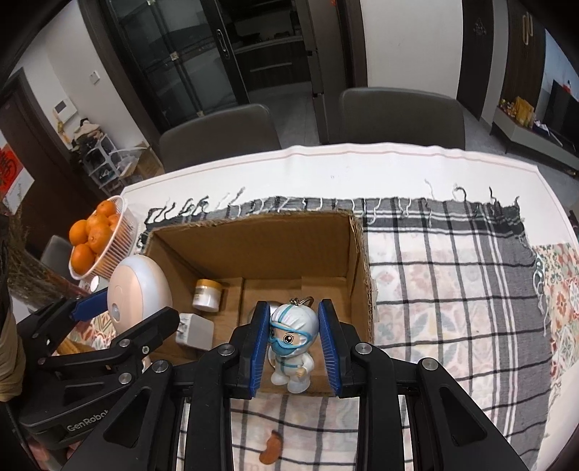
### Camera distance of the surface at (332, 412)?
approx. 22.7 centimetres

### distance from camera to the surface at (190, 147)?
approx. 54.2 centimetres

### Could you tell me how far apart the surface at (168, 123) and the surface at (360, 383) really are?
approx. 188.3 centimetres

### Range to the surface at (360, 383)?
approx. 6.3 centimetres

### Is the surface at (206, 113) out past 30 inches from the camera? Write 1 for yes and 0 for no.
1

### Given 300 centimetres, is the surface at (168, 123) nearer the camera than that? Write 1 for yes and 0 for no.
1

